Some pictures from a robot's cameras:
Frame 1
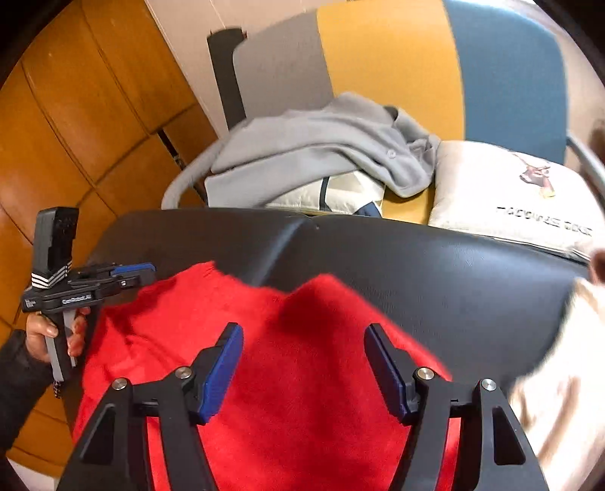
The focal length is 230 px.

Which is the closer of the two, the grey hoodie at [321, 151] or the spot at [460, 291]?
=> The spot at [460, 291].
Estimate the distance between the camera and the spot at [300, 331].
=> 0.183 m.
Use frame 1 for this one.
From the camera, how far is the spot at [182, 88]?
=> 0.877 m.
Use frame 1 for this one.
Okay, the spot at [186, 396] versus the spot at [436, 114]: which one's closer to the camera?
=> The spot at [186, 396].
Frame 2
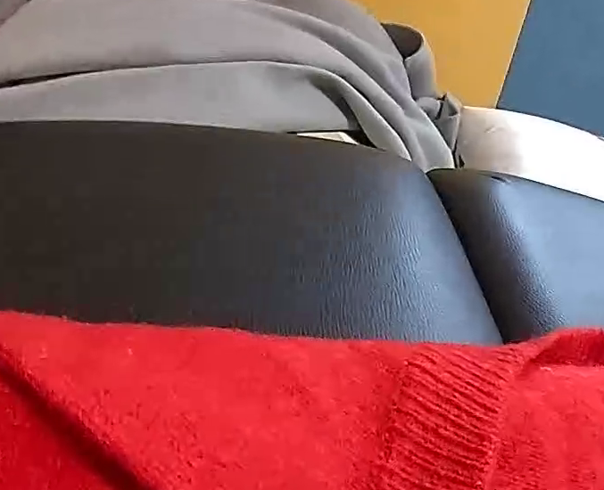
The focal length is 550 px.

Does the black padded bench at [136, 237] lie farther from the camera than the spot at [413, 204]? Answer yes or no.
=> No.
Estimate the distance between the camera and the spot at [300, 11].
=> 0.656 m.
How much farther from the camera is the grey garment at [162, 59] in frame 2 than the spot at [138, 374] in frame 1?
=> 0.342 m.
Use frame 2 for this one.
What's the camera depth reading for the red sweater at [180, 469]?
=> 0.108 m.
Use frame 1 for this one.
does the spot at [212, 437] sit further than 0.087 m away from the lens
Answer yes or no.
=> Yes.
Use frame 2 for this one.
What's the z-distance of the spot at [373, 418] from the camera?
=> 0.126 m.
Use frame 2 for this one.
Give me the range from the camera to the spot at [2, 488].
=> 0.101 m.
